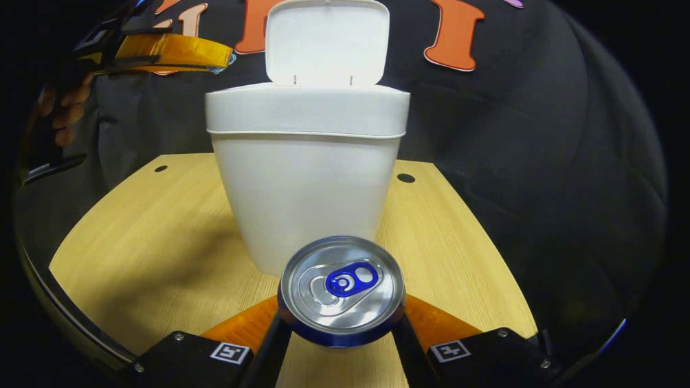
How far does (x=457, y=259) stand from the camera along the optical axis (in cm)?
30.3

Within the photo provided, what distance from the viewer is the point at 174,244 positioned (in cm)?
27.5

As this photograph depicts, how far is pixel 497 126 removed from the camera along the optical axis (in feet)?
1.721

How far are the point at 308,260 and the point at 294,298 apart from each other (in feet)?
0.077

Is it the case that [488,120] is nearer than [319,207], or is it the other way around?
[319,207]

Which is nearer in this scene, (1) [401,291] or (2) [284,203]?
(1) [401,291]

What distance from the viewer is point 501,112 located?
0.489 meters

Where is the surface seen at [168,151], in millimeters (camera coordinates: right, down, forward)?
(-664, -192, 629)

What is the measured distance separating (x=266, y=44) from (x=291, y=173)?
251 mm

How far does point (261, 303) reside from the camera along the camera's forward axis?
11.7 centimetres

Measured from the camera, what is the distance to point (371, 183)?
0.177 m

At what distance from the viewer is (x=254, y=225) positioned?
0.700ft

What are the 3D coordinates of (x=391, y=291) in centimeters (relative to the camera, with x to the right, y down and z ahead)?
(2.4, 5.6, 10.0)

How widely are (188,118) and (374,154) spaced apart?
2.271 feet

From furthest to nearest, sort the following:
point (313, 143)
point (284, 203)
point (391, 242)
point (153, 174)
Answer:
point (153, 174), point (391, 242), point (284, 203), point (313, 143)

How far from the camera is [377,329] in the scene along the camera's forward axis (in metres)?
0.089

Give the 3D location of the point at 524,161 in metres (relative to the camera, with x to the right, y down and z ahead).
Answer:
(0.540, -0.118, 0.498)

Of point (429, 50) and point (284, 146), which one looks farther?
point (429, 50)

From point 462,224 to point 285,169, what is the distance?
0.360m

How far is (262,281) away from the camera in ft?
0.819

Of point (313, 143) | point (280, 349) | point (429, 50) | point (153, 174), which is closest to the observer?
point (280, 349)

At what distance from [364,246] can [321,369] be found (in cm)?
17.4

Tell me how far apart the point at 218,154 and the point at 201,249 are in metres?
0.202
